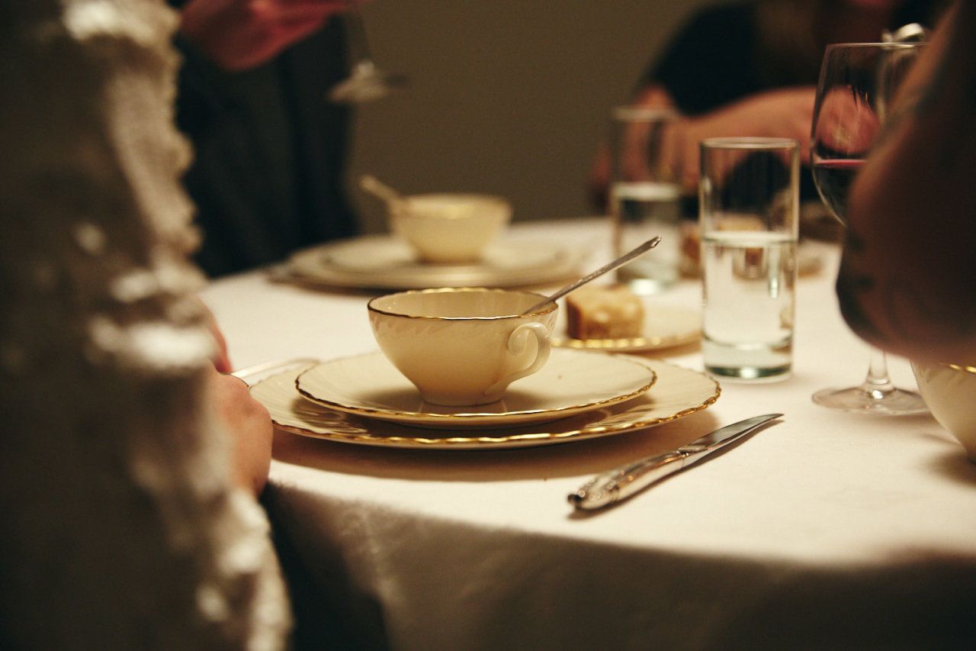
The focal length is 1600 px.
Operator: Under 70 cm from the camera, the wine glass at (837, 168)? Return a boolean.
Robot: false
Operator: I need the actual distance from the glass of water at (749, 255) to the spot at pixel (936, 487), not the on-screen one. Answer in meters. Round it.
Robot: 0.25
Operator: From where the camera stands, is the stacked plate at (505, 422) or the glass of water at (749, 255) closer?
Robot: stacked plate
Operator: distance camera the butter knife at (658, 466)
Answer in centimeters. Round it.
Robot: 80
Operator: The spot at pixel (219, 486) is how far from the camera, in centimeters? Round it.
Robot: 64
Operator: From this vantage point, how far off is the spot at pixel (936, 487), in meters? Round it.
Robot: 0.79
